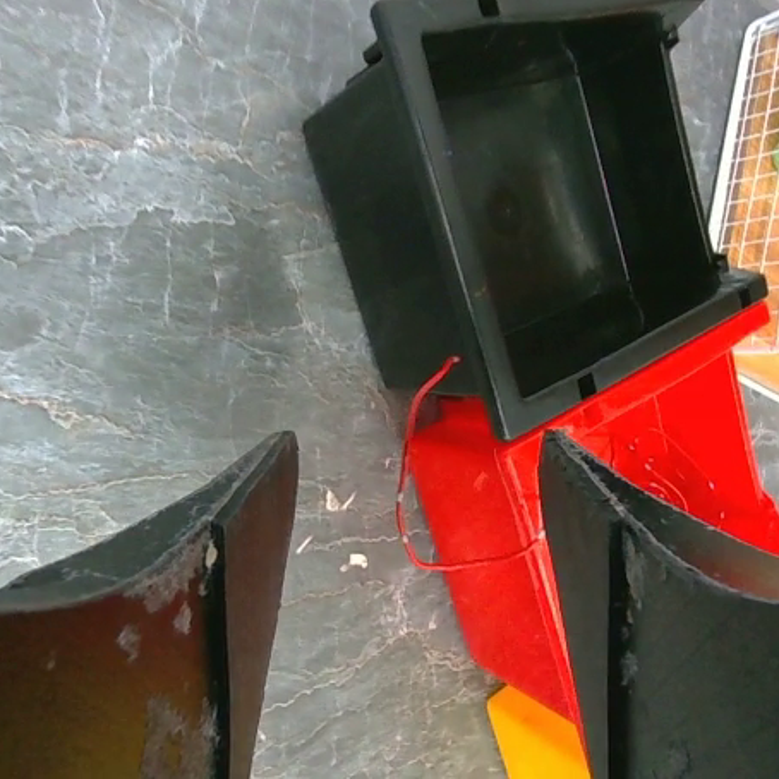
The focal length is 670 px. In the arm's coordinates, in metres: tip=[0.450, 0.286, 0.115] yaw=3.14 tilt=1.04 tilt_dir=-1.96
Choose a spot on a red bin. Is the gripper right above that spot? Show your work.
Red bin: pixel (498, 556)
Where the gripper would land: (264, 433)
Offset right in the picture ≈ 0.061 m
Offset up in the picture ≈ -0.041 m
Picture right, in the arm's axes = (cos(yaw), sin(yaw)) = (cos(3.14), sin(3.14)) = (-1.000, 0.002)
Picture up, in the arm's axes = (-sin(yaw), cos(yaw)) = (-0.002, -1.000)
Move = offset right * picture right + offset up * picture up = 0.061 * (-1.000, 0.002) + (-0.041) * (-0.002, -1.000) = (-0.061, 0.041) m
Target = tip + move = (0.450, 0.286) + (-0.061, 0.041) = (0.389, 0.327) m
Length of the move = sqrt((-0.061)^2 + 0.041^2) = 0.073 m
Lined up (within 0.02 m)? 0.073 >= 0.02, so no
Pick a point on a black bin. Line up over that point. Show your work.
Black bin: pixel (378, 230)
Where the gripper would land: (264, 433)
Offset right in the picture ≈ 0.022 m
Offset up in the picture ≈ 0.064 m
Picture right, in the arm's axes = (cos(yaw), sin(yaw)) = (cos(3.14), sin(3.14)) = (-1.000, 0.002)
Picture up, in the arm's axes = (-sin(yaw), cos(yaw)) = (-0.002, -1.000)
Move = offset right * picture right + offset up * picture up = 0.022 * (-1.000, 0.002) + 0.064 * (-0.002, -1.000) = (-0.022, -0.064) m
Target = tip + move = (0.450, 0.286) + (-0.022, -0.064) = (0.428, 0.222) m
Length of the move = sqrt((-0.022)^2 + (-0.064)^2) = 0.068 m
Lined up to begin with (within 0.02 m)? 0.068 >= 0.02, so no
